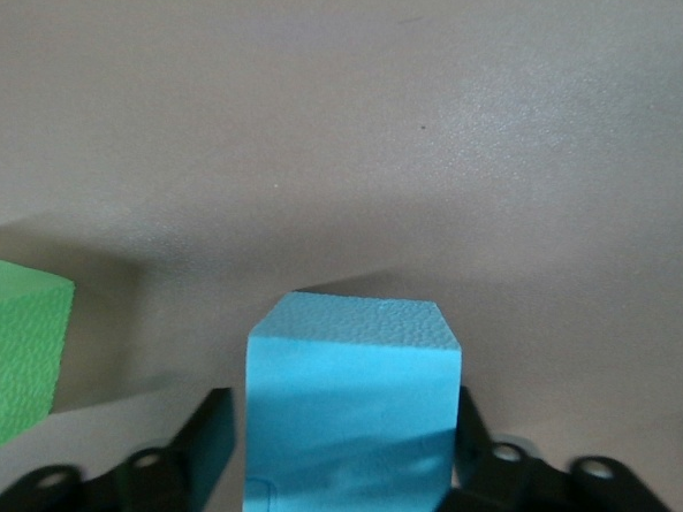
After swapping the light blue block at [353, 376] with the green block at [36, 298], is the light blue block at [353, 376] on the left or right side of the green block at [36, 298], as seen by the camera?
Left.
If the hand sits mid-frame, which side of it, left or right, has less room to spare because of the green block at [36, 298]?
Left.
